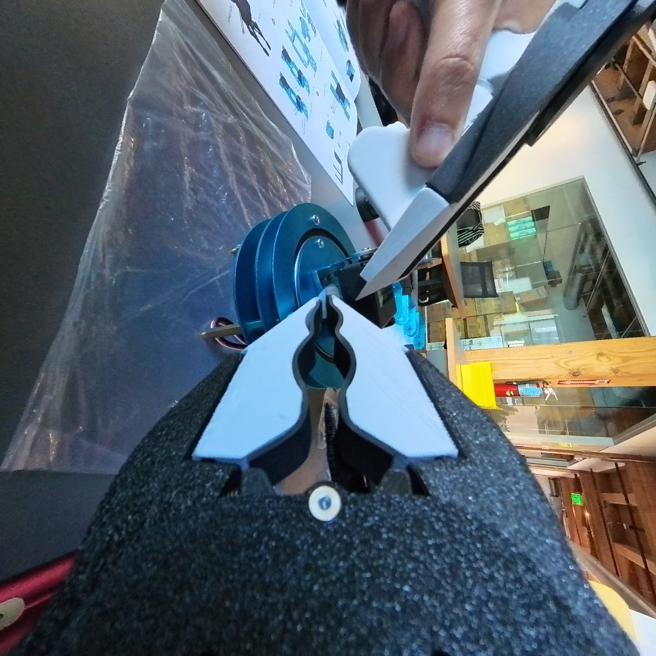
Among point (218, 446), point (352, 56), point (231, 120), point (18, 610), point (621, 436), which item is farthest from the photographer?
point (621, 436)

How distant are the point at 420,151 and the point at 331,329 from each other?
0.085m

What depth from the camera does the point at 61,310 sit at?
0.122 metres

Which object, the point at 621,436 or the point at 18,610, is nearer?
the point at 18,610

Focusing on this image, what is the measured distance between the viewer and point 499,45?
11.2 cm

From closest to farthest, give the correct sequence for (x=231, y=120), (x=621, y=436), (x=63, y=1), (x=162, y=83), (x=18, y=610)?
1. (x=18, y=610)
2. (x=63, y=1)
3. (x=162, y=83)
4. (x=231, y=120)
5. (x=621, y=436)

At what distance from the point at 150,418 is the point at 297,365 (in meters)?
0.106

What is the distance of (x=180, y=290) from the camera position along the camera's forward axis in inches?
6.70

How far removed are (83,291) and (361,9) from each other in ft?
0.590

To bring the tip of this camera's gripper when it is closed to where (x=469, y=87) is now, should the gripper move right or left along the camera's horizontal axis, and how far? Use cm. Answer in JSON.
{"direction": "right", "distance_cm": 5.4}

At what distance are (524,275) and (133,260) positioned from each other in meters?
5.137

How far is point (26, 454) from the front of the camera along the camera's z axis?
107mm

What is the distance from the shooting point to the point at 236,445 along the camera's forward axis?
0.066m

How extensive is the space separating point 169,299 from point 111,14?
0.163 m

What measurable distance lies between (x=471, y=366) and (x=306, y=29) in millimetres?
1359

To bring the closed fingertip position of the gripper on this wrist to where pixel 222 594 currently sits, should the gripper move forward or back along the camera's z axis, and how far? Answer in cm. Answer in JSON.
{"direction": "back", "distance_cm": 11.1}

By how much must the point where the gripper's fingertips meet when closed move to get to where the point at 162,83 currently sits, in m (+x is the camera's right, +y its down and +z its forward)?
(-0.106, -0.142, 0.025)

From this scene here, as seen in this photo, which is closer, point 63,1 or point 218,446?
point 218,446

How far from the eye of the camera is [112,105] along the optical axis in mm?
150

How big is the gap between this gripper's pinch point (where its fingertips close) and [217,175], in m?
0.139

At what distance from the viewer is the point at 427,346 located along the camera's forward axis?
4339 millimetres

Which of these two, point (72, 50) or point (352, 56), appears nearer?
point (72, 50)

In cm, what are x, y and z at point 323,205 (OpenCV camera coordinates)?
(-0.5, -15.5, 34.8)

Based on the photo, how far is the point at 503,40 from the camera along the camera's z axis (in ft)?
0.369

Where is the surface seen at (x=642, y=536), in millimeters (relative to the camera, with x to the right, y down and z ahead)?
(5212, 3462, 4561)

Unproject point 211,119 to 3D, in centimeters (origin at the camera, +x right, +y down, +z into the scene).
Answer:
(-8.8, -15.7, 20.8)

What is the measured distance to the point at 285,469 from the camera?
0.073 metres
